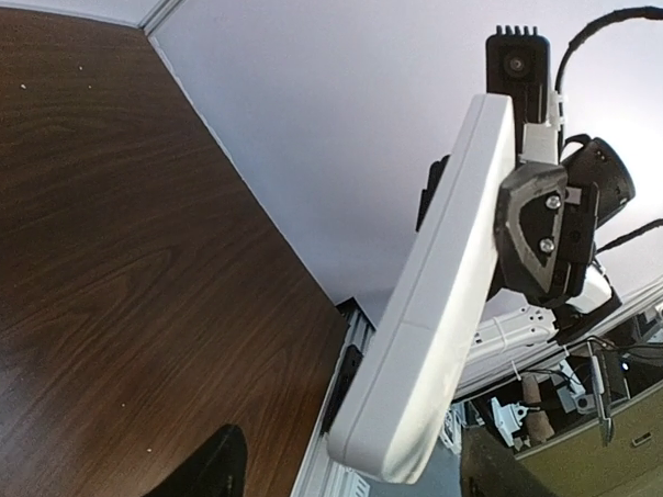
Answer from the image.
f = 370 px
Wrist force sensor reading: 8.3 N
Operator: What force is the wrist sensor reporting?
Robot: 8.3 N
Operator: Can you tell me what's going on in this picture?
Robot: A tilted close-up view shows a dark wood-grain surface on the left and a long white object with rounded edges near the middle. Behind it are a pale wall and black mechanical parts with a cable, which look like part of a robot arm. Assorted clutter and cables can be seen at the lower right.
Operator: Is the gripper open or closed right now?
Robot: Open
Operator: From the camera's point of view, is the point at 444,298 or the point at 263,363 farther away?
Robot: Given the point at 263,363 and the point at 444,298, the farther one from the lens is the point at 263,363.
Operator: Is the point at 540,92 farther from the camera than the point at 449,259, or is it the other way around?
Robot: Looking at the point at 540,92 and the point at 449,259, the one further back is the point at 540,92.
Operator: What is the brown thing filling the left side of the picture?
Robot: A dark wood-grain tabletop
